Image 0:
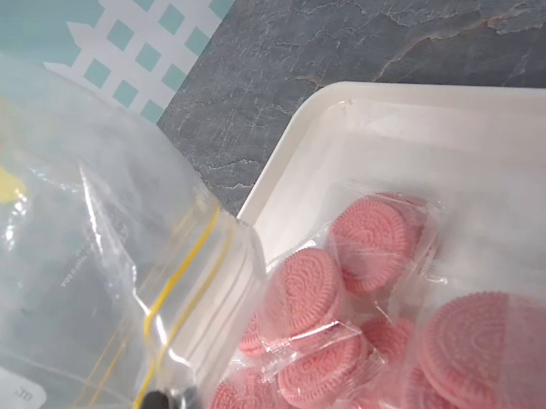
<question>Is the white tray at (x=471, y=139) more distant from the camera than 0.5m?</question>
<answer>nope</answer>
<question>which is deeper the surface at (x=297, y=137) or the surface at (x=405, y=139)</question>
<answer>the surface at (x=297, y=137)</answer>
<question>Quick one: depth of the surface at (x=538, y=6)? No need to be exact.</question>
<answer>0.24m</answer>
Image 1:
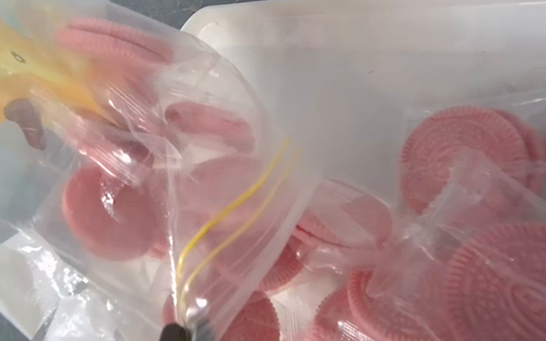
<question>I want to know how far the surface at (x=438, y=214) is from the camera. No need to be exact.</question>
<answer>0.15m</answer>
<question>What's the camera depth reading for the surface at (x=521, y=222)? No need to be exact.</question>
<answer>0.13m</answer>
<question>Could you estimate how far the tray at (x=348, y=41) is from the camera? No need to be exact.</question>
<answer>0.23m</answer>
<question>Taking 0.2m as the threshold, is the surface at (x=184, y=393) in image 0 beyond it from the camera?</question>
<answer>nope</answer>
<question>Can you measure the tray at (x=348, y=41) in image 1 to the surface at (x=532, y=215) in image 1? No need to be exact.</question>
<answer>0.13m</answer>
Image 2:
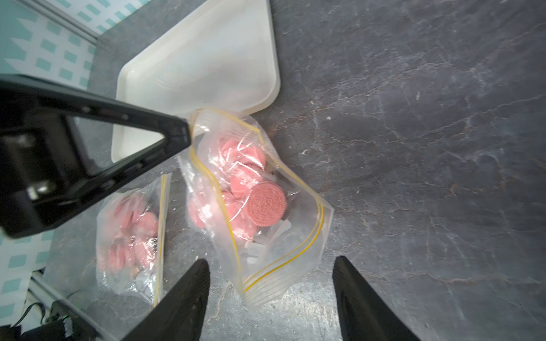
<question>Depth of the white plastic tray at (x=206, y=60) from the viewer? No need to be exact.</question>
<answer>0.35m</answer>
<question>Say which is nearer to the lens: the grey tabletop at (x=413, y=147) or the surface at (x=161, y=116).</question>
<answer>the surface at (x=161, y=116)</answer>
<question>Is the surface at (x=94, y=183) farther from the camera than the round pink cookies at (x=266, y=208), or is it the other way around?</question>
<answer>the round pink cookies at (x=266, y=208)</answer>
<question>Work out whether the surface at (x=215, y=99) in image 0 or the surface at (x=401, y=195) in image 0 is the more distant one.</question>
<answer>the surface at (x=215, y=99) in image 0</answer>
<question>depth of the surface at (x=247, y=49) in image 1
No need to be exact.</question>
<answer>0.28m</answer>
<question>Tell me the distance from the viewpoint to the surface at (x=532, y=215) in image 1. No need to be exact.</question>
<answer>0.13m</answer>
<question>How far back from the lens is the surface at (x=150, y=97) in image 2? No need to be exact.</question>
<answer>0.42m</answer>
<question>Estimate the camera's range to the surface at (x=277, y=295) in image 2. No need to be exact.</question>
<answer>0.21m</answer>
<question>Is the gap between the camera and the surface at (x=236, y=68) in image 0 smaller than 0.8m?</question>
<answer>yep</answer>
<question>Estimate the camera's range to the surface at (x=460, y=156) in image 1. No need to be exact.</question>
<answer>0.15m</answer>
